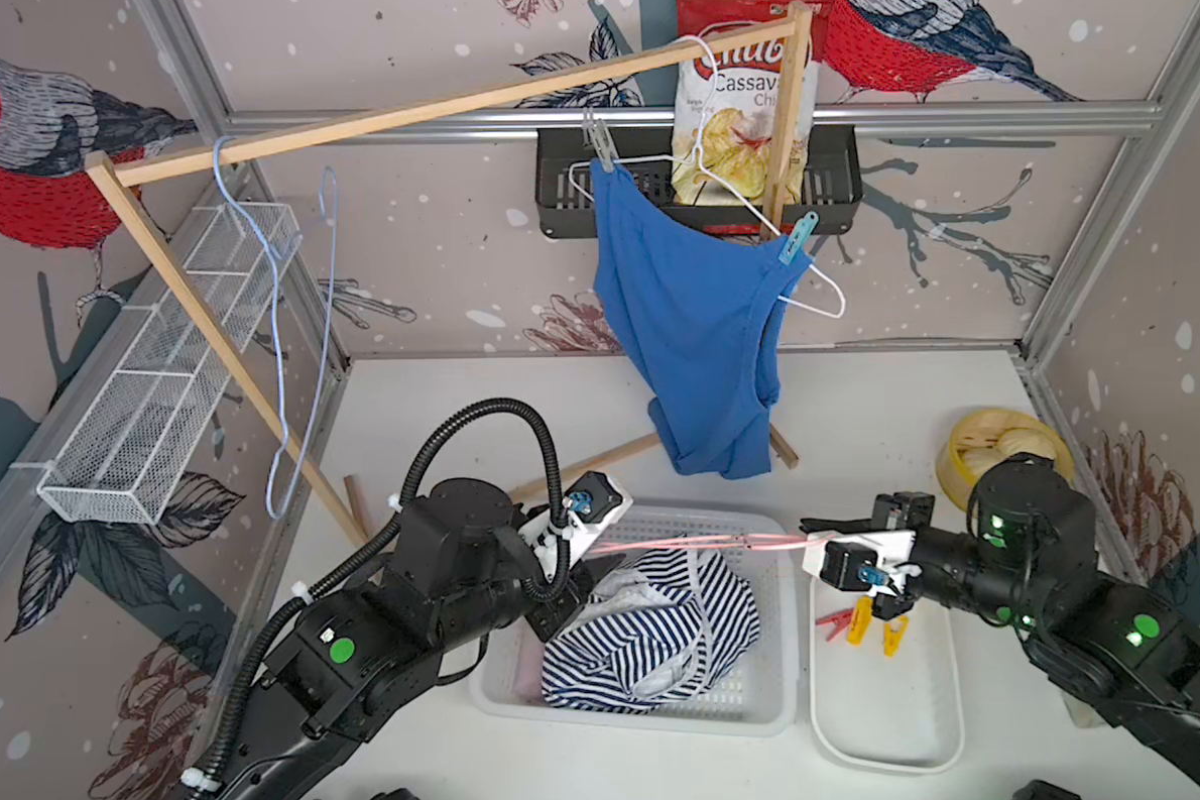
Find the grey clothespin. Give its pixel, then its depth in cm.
(608, 154), 81.7 cm
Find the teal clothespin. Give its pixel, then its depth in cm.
(799, 234), 70.8 cm
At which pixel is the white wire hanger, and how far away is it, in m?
(573, 165), 0.878 m
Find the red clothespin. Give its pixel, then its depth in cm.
(838, 621), 91.8 cm
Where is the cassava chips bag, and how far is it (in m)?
(728, 111), 0.871 m
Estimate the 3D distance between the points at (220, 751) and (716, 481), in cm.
72.0
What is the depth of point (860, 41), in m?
0.91
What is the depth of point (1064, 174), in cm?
106.7
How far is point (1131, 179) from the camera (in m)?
1.00
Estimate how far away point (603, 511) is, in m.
0.55
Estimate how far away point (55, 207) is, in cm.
71.2
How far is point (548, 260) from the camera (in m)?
1.16
